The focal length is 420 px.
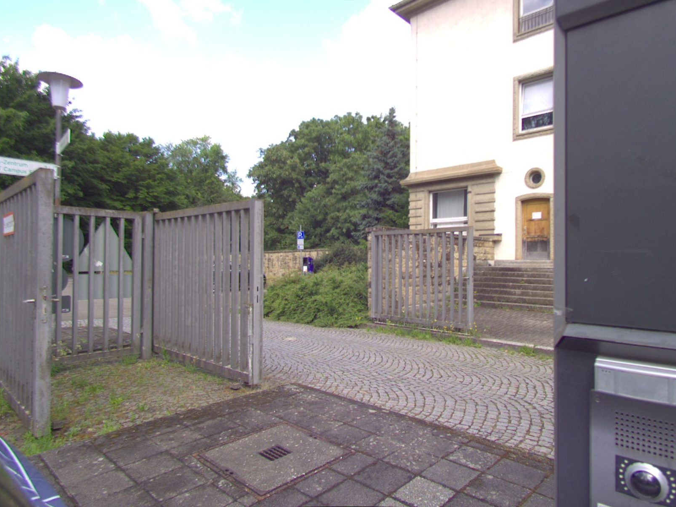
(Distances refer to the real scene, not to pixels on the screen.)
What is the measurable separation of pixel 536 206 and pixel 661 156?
3.75 m

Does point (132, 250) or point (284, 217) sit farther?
point (284, 217)

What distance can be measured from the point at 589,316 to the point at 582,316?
0.48 feet

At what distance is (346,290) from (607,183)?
348 inches

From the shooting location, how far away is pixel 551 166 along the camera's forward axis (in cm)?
1406

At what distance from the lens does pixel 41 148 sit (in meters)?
38.9

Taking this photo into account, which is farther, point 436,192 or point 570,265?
point 436,192

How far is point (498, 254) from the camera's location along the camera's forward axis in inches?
603

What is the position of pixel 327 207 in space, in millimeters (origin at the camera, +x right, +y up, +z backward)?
(-1068, 4447, -42240)

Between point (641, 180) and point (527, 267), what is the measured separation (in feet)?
24.8

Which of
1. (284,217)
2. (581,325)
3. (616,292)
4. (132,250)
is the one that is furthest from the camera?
(284,217)

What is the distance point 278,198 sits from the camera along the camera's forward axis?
5214cm

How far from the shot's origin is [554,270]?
12222 millimetres

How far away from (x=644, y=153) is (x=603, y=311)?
558cm

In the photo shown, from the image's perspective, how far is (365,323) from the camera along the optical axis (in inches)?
413

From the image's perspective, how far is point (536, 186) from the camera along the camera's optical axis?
14.4 metres

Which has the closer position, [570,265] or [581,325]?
[581,325]

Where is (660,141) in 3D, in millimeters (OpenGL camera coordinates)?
(9396, 3173, -11976)

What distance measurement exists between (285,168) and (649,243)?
4043 cm

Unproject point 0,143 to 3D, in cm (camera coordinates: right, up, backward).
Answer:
(-2714, 860, -3476)

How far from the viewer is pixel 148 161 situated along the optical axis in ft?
173

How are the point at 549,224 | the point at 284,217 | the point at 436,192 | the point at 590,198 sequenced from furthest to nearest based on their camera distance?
the point at 284,217 → the point at 436,192 → the point at 549,224 → the point at 590,198

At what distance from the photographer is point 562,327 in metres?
9.09
